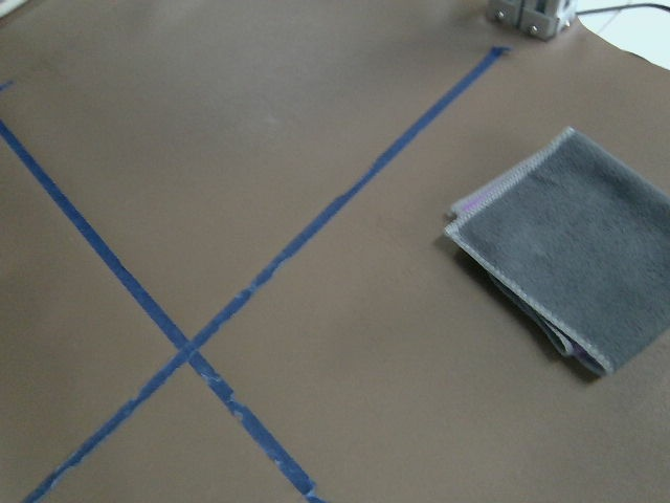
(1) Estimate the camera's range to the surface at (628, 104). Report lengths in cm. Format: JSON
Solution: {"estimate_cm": 36}
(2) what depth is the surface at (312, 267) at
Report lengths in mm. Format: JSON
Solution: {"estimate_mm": 348}
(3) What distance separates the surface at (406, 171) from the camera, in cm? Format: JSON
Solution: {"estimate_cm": 37}
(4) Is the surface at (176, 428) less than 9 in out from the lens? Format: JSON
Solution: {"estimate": false}
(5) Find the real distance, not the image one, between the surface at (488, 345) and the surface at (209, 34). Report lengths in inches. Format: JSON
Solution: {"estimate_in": 16}
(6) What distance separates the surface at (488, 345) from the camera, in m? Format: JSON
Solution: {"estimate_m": 0.30}
